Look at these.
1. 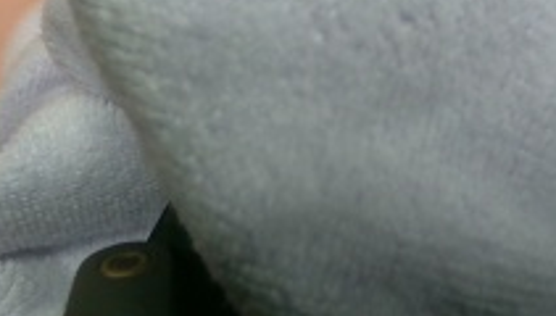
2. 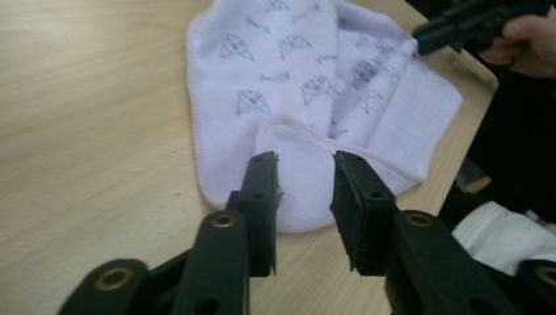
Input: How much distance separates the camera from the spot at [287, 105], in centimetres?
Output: 19.6 cm
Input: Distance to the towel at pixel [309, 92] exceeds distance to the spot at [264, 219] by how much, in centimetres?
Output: 13.8 cm
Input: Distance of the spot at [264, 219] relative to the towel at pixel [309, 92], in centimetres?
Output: 15.4 cm
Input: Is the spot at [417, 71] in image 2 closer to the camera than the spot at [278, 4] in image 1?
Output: No
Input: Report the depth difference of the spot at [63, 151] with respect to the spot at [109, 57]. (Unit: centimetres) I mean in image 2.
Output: -4.1 cm
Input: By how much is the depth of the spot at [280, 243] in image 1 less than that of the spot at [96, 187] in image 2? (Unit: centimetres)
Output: 7.0 cm
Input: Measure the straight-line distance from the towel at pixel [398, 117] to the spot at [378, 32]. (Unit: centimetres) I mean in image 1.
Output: 1.0 cm
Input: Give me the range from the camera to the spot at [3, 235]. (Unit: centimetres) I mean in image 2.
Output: 11.2 cm
